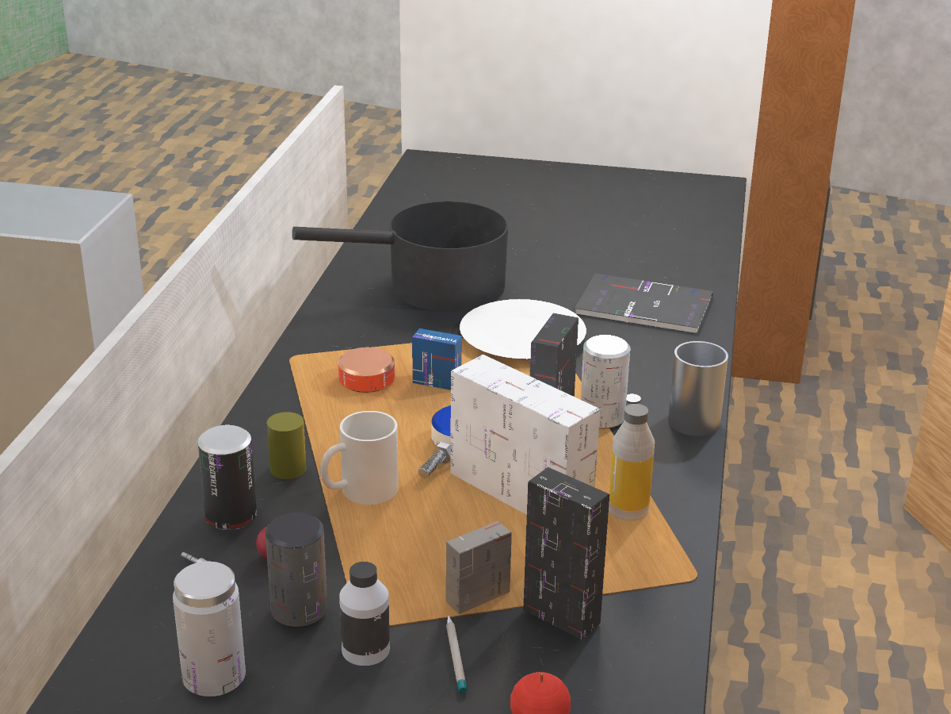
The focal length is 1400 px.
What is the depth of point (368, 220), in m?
2.655
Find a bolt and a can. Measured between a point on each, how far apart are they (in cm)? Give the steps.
Bolt: at (436, 459), depth ~ 190.6 cm
Can: at (605, 378), depth ~ 196.9 cm
Offset across the image ~ 26.0 cm
Depth offset = 196.9 - 190.6 = 6.3 cm
Straight-line distance = sqrt(offset across the image**2 + depth offset**2) = sqrt(26.0**2 + 6.3**2) = 26.8 cm
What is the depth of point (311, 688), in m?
1.542
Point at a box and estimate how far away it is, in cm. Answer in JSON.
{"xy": [478, 566], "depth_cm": 163.6}
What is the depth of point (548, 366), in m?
1.854
